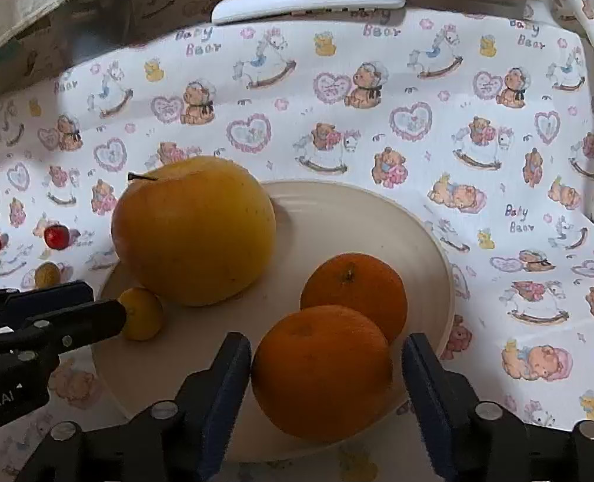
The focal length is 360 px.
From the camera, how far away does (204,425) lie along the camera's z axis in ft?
0.234

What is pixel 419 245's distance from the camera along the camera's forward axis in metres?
0.198

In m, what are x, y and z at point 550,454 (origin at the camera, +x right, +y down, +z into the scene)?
(0.054, 0.047, 0.054)

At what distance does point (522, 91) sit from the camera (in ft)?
0.810

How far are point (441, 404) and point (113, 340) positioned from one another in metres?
0.165

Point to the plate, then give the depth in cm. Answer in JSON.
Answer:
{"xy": [420, 233], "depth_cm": 20.0}

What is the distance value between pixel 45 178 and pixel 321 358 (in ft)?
1.151

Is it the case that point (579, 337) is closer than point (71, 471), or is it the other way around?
point (71, 471)

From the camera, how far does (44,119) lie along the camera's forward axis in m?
0.262

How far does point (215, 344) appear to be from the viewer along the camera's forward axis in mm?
182

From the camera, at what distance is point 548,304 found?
18.5 cm

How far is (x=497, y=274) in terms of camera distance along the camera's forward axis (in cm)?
22.4

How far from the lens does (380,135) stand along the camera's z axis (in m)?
0.281

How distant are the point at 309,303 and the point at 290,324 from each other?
0.168 ft

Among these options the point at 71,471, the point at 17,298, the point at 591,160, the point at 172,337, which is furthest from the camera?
the point at 591,160

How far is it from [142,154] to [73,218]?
10.4cm

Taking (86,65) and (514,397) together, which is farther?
(86,65)

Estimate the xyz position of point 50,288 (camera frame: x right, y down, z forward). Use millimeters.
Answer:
(-132, 24, 159)
